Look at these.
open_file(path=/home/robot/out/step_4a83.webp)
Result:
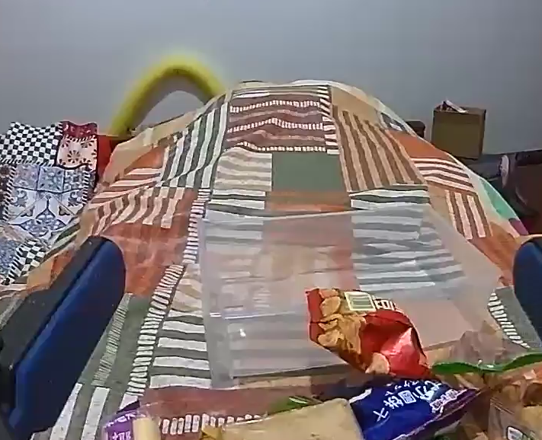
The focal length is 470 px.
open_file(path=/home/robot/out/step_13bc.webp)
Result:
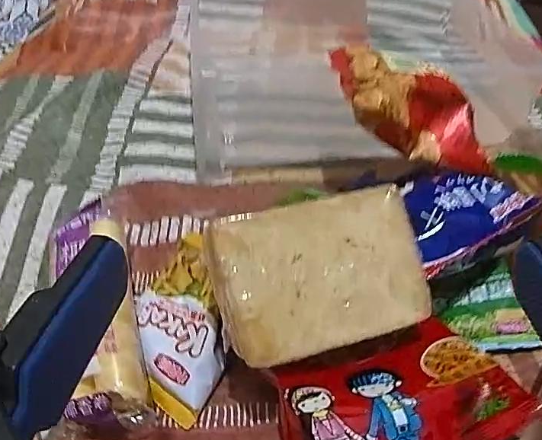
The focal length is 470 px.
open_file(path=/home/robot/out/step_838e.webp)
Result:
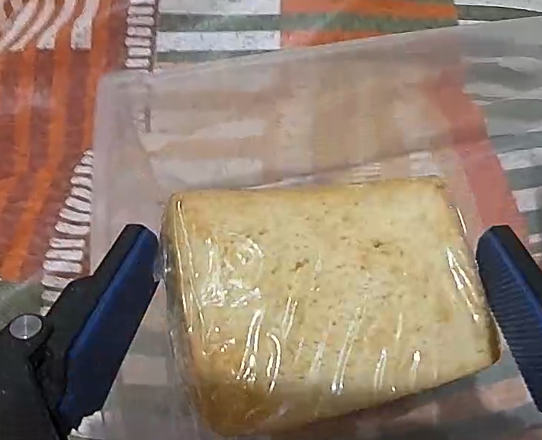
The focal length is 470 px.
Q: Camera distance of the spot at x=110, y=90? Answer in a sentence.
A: From the lens, the spot at x=110, y=90 is about 14.8 cm away.
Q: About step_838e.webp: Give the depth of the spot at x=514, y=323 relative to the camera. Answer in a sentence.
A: Looking through the camera, the spot at x=514, y=323 is about 8.9 cm away.
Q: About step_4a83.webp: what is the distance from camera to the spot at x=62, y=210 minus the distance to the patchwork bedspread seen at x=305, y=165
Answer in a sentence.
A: Along the optical axis, the spot at x=62, y=210 is offset behind the patchwork bedspread seen at x=305, y=165 by 28.2 cm.
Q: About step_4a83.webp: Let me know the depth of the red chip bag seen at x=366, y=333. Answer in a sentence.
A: The range from the camera to the red chip bag seen at x=366, y=333 is 30.3 cm.
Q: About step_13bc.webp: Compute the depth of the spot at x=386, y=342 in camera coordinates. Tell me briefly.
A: The spot at x=386, y=342 is at a depth of 18.2 cm.
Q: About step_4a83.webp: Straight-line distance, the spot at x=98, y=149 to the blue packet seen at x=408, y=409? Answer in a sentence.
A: The real-world distance between the spot at x=98, y=149 and the blue packet seen at x=408, y=409 is approximately 102.6 cm.
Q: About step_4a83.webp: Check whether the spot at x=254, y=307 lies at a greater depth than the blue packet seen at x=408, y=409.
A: Yes.
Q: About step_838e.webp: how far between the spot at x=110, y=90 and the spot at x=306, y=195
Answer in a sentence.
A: The distance from the spot at x=110, y=90 to the spot at x=306, y=195 is 8.4 cm.
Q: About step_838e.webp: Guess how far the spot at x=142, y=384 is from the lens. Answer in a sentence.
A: Along the camera's viewing axis, the spot at x=142, y=384 is 17.5 cm out.
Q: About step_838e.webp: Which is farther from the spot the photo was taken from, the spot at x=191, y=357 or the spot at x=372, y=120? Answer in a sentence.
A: Looking at the spot at x=191, y=357 and the spot at x=372, y=120, the one further back is the spot at x=372, y=120.
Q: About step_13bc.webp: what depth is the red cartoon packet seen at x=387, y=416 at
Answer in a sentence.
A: Looking through the camera, the red cartoon packet seen at x=387, y=416 is about 14.3 cm away.
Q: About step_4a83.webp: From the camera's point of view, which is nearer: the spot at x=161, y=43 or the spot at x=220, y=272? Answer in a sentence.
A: Of the spot at x=161, y=43 and the spot at x=220, y=272, the one in front from the camera's view is the spot at x=220, y=272.
